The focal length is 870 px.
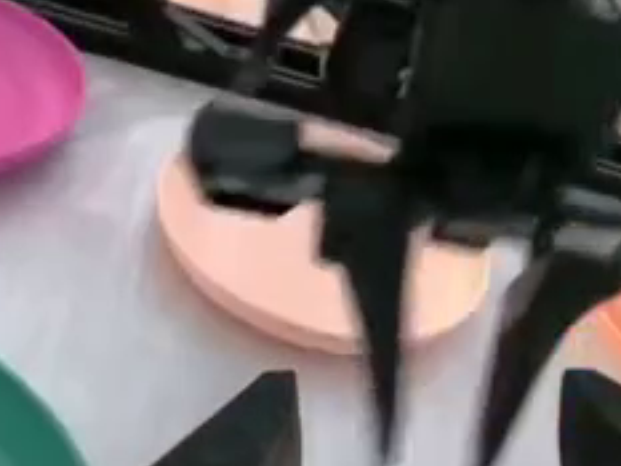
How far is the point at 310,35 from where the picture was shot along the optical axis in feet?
2.151

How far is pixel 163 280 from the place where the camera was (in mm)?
426

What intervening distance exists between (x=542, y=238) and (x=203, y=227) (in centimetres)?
23.9

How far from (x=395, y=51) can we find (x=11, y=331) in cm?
32.5

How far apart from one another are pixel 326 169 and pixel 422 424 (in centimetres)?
18.7

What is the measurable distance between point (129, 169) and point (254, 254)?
9.2 cm

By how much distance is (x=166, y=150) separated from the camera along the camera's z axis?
51.5 centimetres

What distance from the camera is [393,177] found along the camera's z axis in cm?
25.3

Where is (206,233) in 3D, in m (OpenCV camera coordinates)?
(-0.055, 0.001, 0.461)

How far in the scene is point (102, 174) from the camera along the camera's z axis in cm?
48.1

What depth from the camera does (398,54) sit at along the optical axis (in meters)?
0.585

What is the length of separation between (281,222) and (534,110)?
0.270 m

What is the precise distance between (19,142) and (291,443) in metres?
0.414

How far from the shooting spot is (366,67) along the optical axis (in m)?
0.590

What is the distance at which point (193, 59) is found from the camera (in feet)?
1.919

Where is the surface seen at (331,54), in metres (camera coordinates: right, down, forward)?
(0.015, -0.121, 0.599)

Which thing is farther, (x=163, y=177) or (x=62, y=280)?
(x=163, y=177)

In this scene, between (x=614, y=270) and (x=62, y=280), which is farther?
(x=62, y=280)

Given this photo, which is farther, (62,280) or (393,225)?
(62,280)

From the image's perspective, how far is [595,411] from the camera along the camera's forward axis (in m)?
0.090

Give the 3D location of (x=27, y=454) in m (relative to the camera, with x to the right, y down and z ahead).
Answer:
(-0.099, 0.077, 0.301)

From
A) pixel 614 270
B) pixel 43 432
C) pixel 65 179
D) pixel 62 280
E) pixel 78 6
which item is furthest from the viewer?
pixel 78 6

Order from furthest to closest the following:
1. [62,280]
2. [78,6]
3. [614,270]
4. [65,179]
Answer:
[78,6], [65,179], [62,280], [614,270]
